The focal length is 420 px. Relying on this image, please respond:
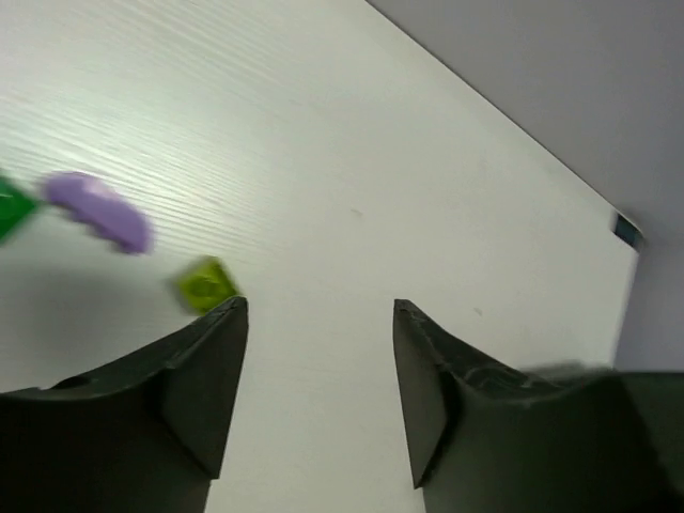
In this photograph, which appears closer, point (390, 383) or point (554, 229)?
point (390, 383)

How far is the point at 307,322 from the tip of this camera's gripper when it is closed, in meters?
0.20

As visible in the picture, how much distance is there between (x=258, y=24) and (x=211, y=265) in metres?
0.17

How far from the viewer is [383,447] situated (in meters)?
0.41

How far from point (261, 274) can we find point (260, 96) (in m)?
0.13

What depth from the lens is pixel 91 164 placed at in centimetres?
25.0

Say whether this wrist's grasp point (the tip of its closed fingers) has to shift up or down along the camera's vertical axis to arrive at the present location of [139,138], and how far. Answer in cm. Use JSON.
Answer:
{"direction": "up", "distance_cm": 9.4}

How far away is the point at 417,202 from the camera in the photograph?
403mm

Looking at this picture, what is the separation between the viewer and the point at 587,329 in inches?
24.84

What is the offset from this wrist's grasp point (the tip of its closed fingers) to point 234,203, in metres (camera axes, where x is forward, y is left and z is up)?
(0.153, 0.066, 0.058)

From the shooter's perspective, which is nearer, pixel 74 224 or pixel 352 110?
pixel 74 224

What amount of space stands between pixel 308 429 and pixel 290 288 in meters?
0.13

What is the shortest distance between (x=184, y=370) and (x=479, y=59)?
0.40 meters

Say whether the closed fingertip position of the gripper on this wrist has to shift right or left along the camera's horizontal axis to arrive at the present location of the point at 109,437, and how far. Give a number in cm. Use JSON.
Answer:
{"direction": "left", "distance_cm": 2.7}

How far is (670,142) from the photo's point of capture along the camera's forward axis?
424 mm

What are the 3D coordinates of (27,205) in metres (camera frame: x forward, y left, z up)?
(0.215, 0.159, 0.028)

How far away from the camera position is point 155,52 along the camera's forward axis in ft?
0.86

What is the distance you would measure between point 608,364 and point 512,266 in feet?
1.13

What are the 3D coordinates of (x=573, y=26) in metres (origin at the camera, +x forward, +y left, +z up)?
(0.312, -0.180, 0.177)

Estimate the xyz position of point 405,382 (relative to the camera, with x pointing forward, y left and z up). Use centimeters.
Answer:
(11.9, -2.0, -3.4)

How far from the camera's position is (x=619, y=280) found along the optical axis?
676 mm

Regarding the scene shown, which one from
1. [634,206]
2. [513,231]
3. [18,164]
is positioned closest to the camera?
[18,164]

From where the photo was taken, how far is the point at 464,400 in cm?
6.4

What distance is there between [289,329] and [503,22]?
29.8 cm

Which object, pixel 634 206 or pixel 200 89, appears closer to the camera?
pixel 200 89

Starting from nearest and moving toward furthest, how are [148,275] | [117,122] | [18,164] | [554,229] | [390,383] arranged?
[18,164]
[117,122]
[148,275]
[390,383]
[554,229]

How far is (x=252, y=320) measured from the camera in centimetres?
32.1
